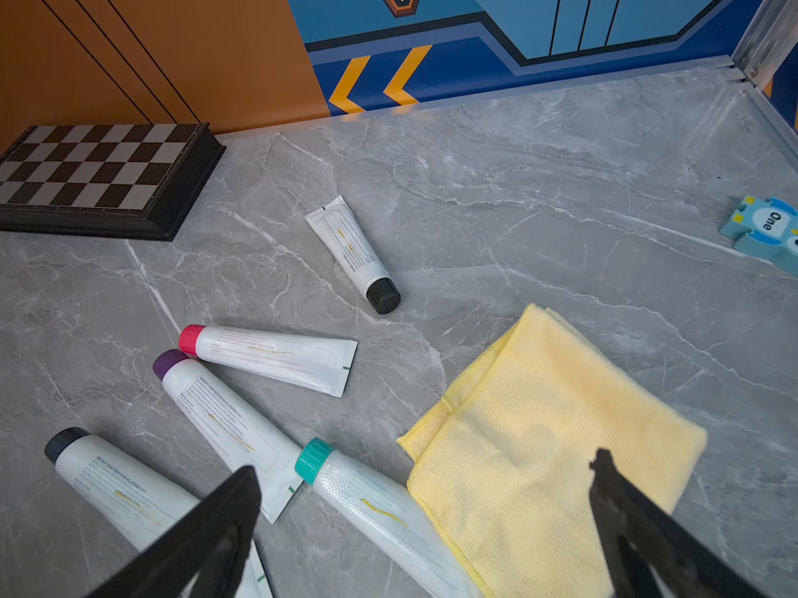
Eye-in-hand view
Would it be wrong to say the gripper is to the left of the red tube at <277, 358> in the wrist camera image?
1: no 2: yes
=> 2
If the aim is to nudge the black tube at <352, 248> so it ends up further from the purple tube at <227, 419>, should the gripper contact the black tube at <352, 248> on its left or right side from the camera's perspective?
1: left 2: right
=> 1
With left and right reversed by mistake, which of the owl or the red tube at <277, 358> would be picked as 'the one on the right'?
1: the owl 2: the red tube
=> 2
Turning the image 90 degrees clockwise, in which half would the purple tube at <227, 419> land, bottom or top?
1: bottom 2: top
=> 2
If this image loads line by line from the bottom up, which of the teal tube at <370, 496> or the red tube at <277, 358> appears on screen first?
1: the teal tube 2: the red tube
=> 1
If the photo were rotated 180 degrees, which side would the owl end up on, left or right?
1: right 2: left
=> 2
